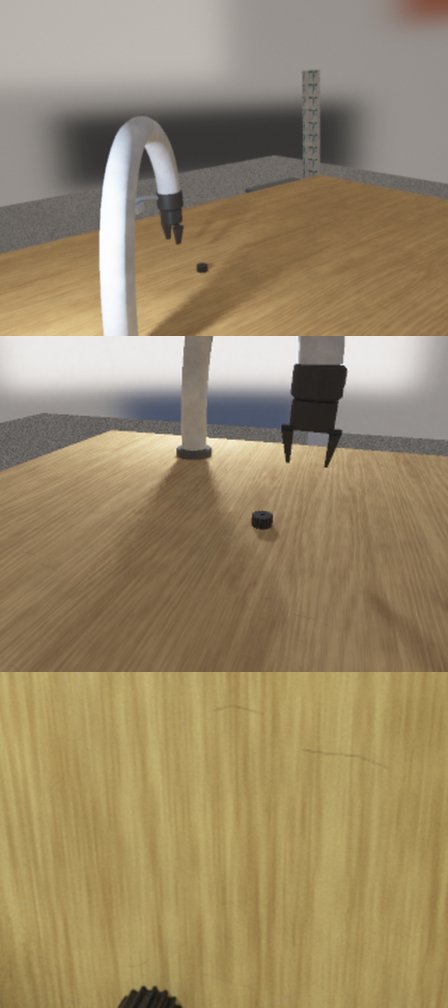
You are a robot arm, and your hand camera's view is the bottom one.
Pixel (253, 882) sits 212 millimeters from the camera.
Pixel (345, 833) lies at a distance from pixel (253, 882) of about 48 millimeters.
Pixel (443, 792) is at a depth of 187 millimeters.
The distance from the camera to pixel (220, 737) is 196 millimeters.
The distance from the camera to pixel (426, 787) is 188 millimeters.
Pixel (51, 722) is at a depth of 206 millimeters.
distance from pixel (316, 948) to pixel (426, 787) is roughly 92 millimeters
